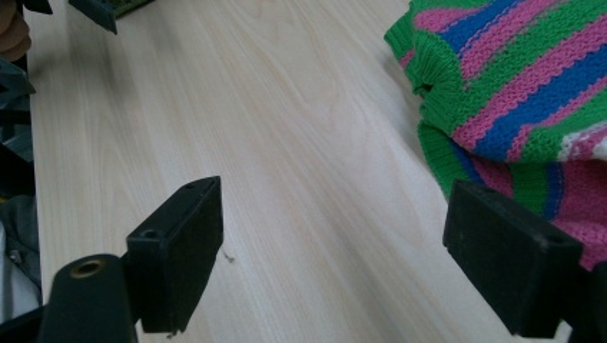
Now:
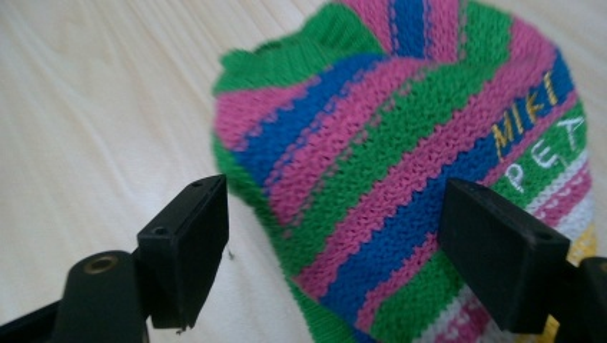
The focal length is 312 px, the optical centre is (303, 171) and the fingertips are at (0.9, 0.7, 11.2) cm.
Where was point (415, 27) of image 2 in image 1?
out of view
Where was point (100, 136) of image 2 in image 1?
[284, 67]
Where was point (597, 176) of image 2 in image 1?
out of view
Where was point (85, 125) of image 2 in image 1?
[272, 60]
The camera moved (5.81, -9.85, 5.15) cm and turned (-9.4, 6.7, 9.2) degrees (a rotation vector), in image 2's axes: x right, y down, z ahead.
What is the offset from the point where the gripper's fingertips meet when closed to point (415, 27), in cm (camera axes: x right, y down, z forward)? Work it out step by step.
Match in image 1: out of view, so can't triangulate
Depth ≈ 13.3 cm
Right of the camera = (x − centre x) × depth ÷ focal length = (415 − 303) × 13.3 ÷ 312 = 4.8 cm
Down from the camera = (y − centre y) × depth ÷ focal length = (27 − 171) × 13.3 ÷ 312 = -6.1 cm
From the fingertips = (right, down, depth) − fingertips = (4.8, -6.1, 13.3) − (0.9, 0.7, 11.2) = (3.9, -6.8, 2.1) cm
Between the fingers? no
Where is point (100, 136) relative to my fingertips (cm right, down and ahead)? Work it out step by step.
Match in image 1: (284, 67)
Lens distortion: small
Without the rotation = (284, 67) rotated by (9.4, -6.7, -9.2) degrees = (222, 12)
Parallax in y = 12 − 136 = -124 px
Pixels from centre = 12 − 171 = -159 px
Depth = (focal length × move down − pixels from centre × move ahead) ÷ parallax = (312 × (-9.85) − (-159) × 5.15) ÷ (-124) = (-3073.2 − (-818.85)) ÷ (-124) = -2254.35 ÷ (-124) = 18.2 cm
Right of the camera = (x − centre x) × depth ÷ focal length = (100 − 303) × 18.2 ÷ 312 = -11.8 cm
Down from the camera = (y − centre y) × depth ÷ focal length = (136 − 171) × 18.2 ÷ 312 = -2.0 cm
From the fingertips = (right, down, depth) − fingertips = (-11.8, -2.0, 18.2) − (0.9, 0.7, 11.2) = (-12.7, -2.7, 7.0) cm
Between the fingers? no
